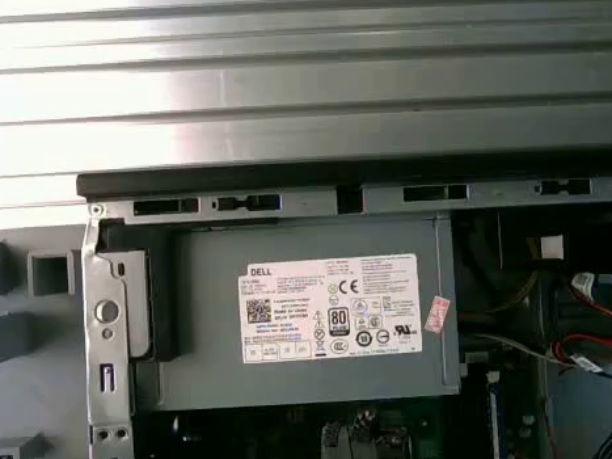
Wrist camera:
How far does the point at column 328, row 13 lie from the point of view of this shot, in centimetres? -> About 39.0 cm.
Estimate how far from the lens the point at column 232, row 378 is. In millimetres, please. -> About 220 mm.
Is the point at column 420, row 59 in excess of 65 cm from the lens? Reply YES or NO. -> NO.
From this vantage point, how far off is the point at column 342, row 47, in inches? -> About 15.3 in.
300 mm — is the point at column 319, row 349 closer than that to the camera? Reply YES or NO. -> YES.
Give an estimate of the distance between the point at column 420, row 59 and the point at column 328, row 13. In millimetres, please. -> About 77 mm.
